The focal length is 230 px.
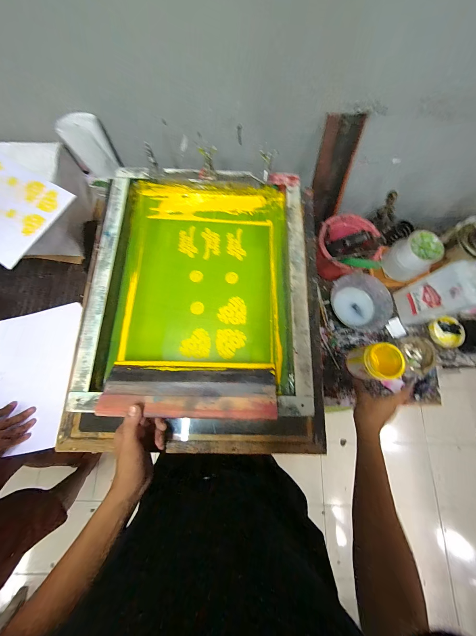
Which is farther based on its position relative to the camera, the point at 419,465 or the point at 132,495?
the point at 419,465

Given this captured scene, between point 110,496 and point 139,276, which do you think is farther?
point 139,276

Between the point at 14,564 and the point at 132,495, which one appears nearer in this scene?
the point at 132,495

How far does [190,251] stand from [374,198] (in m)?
0.636

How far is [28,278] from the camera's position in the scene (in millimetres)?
650

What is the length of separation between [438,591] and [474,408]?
0.896 meters

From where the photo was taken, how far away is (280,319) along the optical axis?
1.524 ft

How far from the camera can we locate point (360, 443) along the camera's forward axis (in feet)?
1.471

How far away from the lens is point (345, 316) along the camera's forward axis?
2.015ft

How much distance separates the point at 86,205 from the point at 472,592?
2.361 meters

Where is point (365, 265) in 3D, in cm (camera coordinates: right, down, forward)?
(30.1, -12.3, 53.8)

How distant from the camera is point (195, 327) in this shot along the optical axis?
0.453m

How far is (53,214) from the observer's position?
515 millimetres

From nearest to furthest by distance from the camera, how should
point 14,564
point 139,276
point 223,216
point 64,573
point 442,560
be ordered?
point 64,573 → point 139,276 → point 223,216 → point 14,564 → point 442,560

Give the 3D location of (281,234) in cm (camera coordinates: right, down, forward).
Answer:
(9.9, -18.9, 51.9)

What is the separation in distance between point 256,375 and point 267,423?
0.114 m

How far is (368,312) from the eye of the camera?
0.615 meters

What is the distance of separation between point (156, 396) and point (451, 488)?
5.951 ft

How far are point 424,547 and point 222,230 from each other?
1757 mm

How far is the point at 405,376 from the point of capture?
1.952ft

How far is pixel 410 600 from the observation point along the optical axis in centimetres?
29.4

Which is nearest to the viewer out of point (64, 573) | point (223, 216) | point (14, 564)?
point (64, 573)

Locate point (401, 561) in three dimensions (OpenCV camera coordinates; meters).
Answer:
(0.232, 0.346, 0.323)
